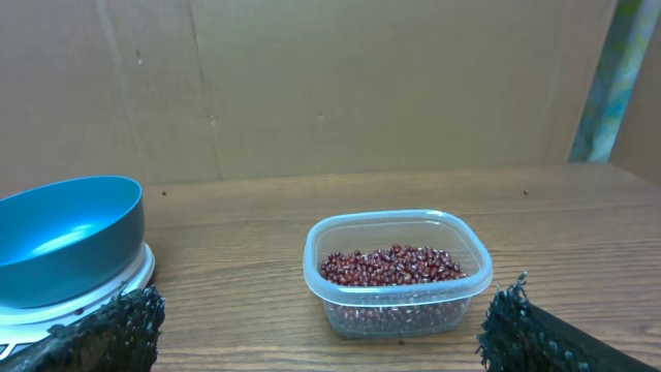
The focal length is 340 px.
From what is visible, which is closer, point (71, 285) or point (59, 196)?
point (71, 285)

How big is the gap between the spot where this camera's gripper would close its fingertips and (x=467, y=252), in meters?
0.253

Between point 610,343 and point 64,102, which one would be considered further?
point 64,102

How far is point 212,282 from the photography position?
1.242 ft

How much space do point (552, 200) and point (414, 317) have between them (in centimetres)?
35.9

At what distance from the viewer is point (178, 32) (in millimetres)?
522

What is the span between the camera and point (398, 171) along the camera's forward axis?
24.73 inches

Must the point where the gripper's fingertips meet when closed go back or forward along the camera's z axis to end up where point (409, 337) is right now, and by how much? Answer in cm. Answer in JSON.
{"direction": "forward", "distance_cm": 20.4}

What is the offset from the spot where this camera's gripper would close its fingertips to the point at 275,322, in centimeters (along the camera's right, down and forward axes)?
(-5.1, 9.9, 22.9)

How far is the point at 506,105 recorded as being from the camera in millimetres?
583

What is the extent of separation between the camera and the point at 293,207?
0.526m

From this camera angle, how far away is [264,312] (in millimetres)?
335

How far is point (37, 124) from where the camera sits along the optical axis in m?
0.584

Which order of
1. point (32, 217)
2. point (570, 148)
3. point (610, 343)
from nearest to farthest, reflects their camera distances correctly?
point (610, 343) → point (32, 217) → point (570, 148)

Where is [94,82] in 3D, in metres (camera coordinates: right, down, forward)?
(-0.389, -0.170, 0.554)

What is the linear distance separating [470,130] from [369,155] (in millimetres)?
186

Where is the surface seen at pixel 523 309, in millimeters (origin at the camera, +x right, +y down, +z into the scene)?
(48, 31, 82)

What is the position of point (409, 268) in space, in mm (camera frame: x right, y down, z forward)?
(77, 79, 317)

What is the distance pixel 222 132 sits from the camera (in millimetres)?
597

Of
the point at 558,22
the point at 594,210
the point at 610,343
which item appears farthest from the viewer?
the point at 558,22

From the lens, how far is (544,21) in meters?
0.523

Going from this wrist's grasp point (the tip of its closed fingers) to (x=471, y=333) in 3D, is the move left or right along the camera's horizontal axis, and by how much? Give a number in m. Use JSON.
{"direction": "right", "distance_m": 0.129}

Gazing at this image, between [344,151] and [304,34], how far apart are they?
208 millimetres

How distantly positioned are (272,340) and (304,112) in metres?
0.386

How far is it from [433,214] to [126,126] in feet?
1.772

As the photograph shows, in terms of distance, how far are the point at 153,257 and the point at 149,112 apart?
0.982 feet

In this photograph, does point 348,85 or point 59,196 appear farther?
point 348,85
